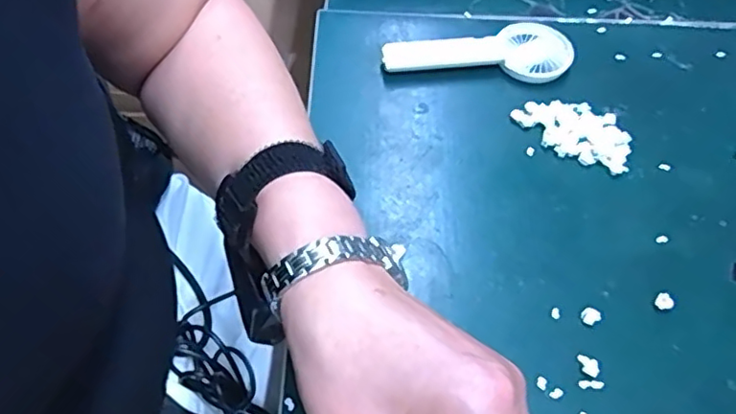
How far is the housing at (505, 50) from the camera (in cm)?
47.0
